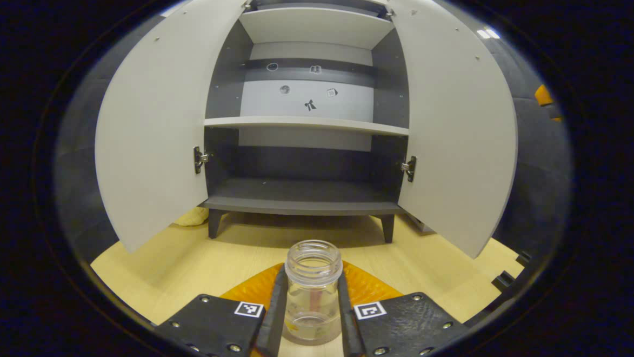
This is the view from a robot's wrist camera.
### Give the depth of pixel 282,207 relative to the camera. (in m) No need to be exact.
0.36 meters from the camera.

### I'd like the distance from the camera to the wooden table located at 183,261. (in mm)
275 millimeters.

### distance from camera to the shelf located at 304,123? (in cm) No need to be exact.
Roughly 32 centimeters.

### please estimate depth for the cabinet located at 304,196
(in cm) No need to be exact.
Its depth is about 43 centimeters.

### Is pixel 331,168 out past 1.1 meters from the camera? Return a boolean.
false

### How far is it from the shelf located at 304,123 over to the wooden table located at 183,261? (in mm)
Approximately 458 millimeters.

